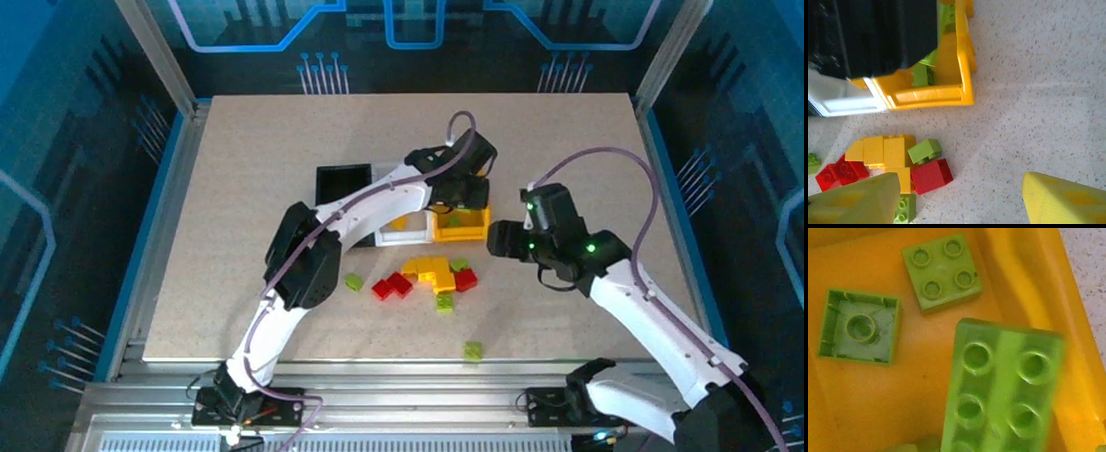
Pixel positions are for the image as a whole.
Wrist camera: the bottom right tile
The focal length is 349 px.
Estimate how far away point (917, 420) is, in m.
0.177
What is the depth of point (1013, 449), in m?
0.096
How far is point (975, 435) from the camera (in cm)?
9.6
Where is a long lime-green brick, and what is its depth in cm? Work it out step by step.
Location: (997, 429)
Endpoints: (944, 422), (1047, 444)
Apparent span = sqrt((1047 - 944)**2 + (444 - 422)**2) = 105 px
Real span ~ 2.9 cm
Depth = focal length * real span / apparent span = 349 * 2.9 / 105 = 9.6 cm
